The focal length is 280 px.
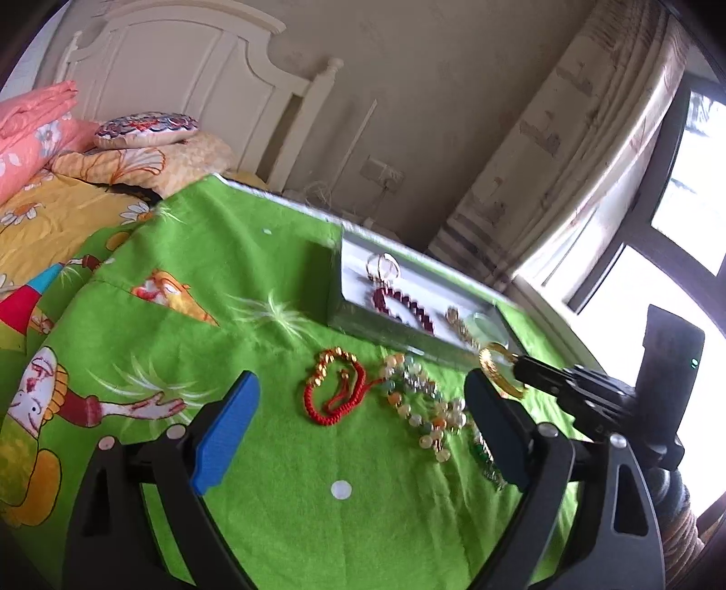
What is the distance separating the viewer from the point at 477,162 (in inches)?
41.65

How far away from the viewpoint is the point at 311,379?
0.590 feet

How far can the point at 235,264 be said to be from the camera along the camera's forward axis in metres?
0.236

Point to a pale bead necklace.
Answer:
[423,398]

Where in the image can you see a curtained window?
(681, 204)

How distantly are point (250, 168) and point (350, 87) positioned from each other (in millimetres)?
497

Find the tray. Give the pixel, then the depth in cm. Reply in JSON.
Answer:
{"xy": [364, 322], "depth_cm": 23.4}

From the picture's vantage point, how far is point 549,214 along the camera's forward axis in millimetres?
643

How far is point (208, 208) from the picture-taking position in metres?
0.289

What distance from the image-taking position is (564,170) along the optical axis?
661 mm

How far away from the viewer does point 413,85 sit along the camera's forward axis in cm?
84.6

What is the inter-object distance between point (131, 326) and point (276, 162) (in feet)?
3.189

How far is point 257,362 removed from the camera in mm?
171

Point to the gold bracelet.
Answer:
(493, 370)

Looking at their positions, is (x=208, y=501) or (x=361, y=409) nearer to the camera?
(x=208, y=501)

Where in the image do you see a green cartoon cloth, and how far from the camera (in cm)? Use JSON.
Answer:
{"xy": [281, 453], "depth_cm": 13.1}

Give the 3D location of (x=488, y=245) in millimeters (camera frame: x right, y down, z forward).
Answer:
(448, -188, 910)

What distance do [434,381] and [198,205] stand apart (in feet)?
1.070

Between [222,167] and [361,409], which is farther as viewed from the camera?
[222,167]

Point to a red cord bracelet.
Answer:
[333, 385]

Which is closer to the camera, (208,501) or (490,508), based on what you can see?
(208,501)

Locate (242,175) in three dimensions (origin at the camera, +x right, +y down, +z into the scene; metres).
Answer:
(-0.434, -0.449, 0.881)

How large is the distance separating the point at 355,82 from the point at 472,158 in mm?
591
